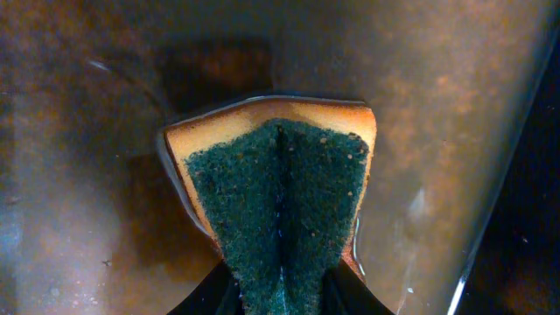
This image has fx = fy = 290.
Input: Move the end effector until it points at the sponge located at (x=280, y=189) — how far in each direction, sideways and vertical? Measure in cm.
Output: 0.0cm right / 3.1cm up
Input: Camera-to-sponge located at (x=280, y=189) range? Measure in cm.
Output: approx. 7.6cm
